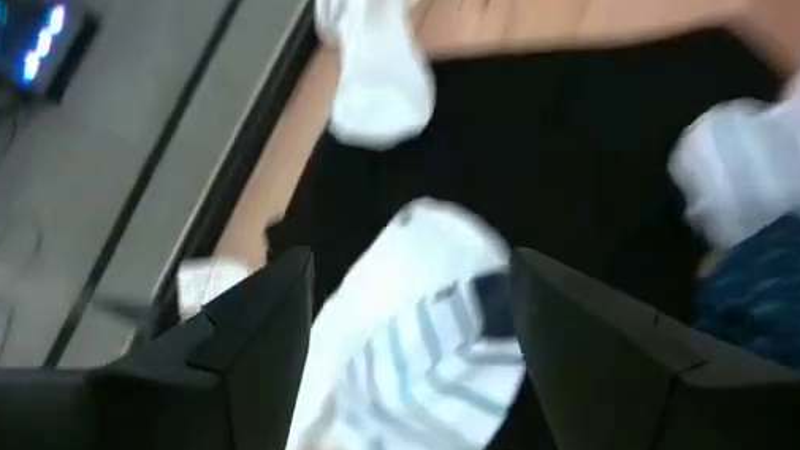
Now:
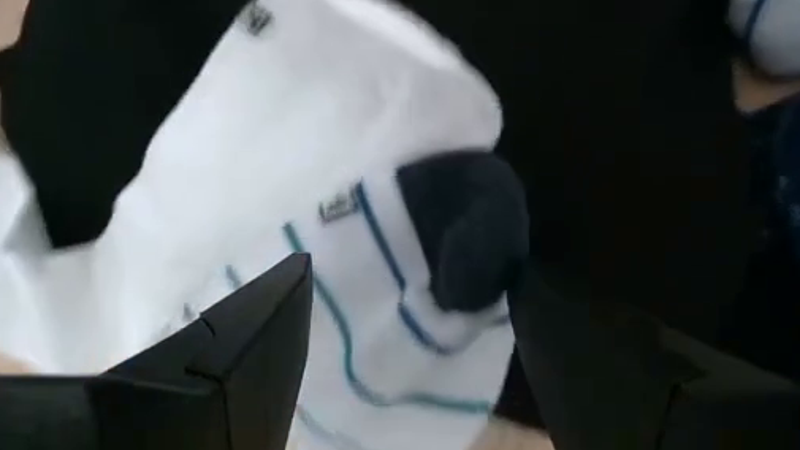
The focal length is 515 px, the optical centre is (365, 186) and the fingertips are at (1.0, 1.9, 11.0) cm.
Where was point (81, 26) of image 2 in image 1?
[323, 215]
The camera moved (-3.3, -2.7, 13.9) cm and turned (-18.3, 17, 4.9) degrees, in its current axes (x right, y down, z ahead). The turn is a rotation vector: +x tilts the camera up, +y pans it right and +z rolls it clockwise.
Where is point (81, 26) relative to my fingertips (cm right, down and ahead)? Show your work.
In image 1: (323, 215)
Lens distortion: too large to triangulate
Estimated depth: about 18.5 cm
Right of the camera = (x - centre x) * depth / focal length = (81 - 365) * 18.5 / 515 = -10.2 cm
Down from the camera = (y - centre y) * depth / focal length = (26 - 186) * 18.5 / 515 = -5.7 cm
Offset = (right, down, depth) - fingertips = (-10.2, -5.7, 18.5) - (1.0, 1.9, 11.0) = (-11.2, -7.6, 7.5) cm
Would closing now pinch that exact spot? no
